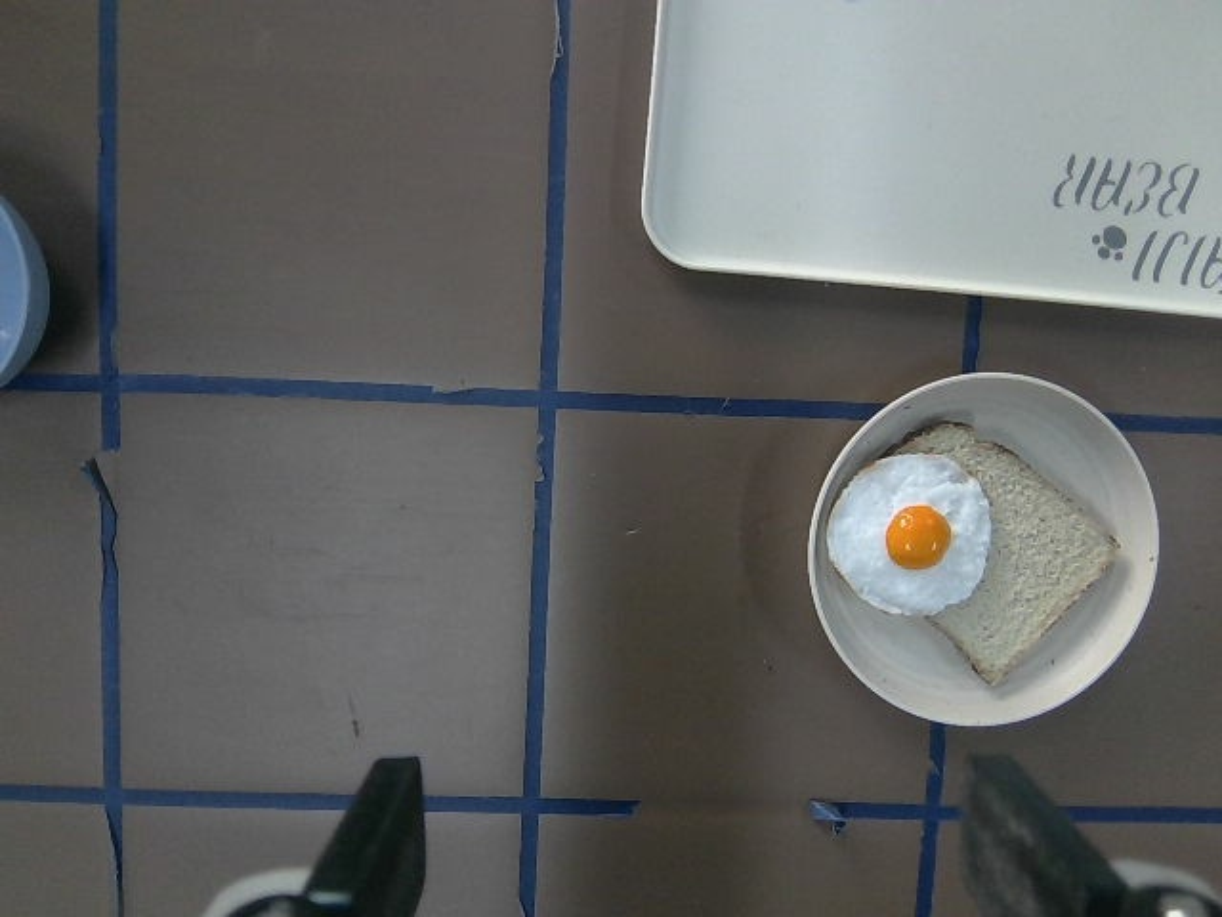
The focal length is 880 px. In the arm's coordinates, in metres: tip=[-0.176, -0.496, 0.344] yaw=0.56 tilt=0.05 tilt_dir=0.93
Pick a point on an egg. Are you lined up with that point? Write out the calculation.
Egg: at (909, 524)
Going straight down, the gripper lands at: (612, 507)
Offset right in the picture ≈ 0.161 m
Offset up in the picture ≈ -0.007 m
Picture right, in the arm's axes = (cos(yaw), sin(yaw)) = (cos(0.56), sin(0.56)) = (0.847, 0.531)
Picture up, in the arm's axes = (-sin(yaw), cos(yaw)) = (-0.531, 0.847)
Move = offset right * picture right + offset up * picture up = 0.161 * (0.847, 0.531) + (-0.007) * (-0.531, 0.847) = (0.140, 0.080) m
Target = tip + move = (-0.176, -0.496) + (0.140, 0.080) = (-0.036, -0.416) m
Length of the move = sqrt(0.140^2 + 0.080^2) = 0.161 m
Lined up (within 0.02 m)? 0.161 >= 0.02, so no
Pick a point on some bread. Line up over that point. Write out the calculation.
Bread: at (1051, 549)
Going straight down, the gripper lands at: (612, 507)
Offset right in the picture ≈ 0.247 m
Offset up in the picture ≈ -0.025 m
Picture right, in the arm's axes = (cos(yaw), sin(yaw)) = (cos(0.56), sin(0.56)) = (0.847, 0.531)
Picture up, in the arm's axes = (-sin(yaw), cos(yaw)) = (-0.531, 0.847)
Move = offset right * picture right + offset up * picture up = 0.247 * (0.847, 0.531) + (-0.025) * (-0.531, 0.847) = (0.222, 0.110) m
Target = tip + move = (-0.176, -0.496) + (0.222, 0.110) = (0.046, -0.386) m
Length of the move = sqrt(0.222^2 + 0.110^2) = 0.248 m
Lined up before moving (within 0.02 m)? 0.248 >= 0.02, so no
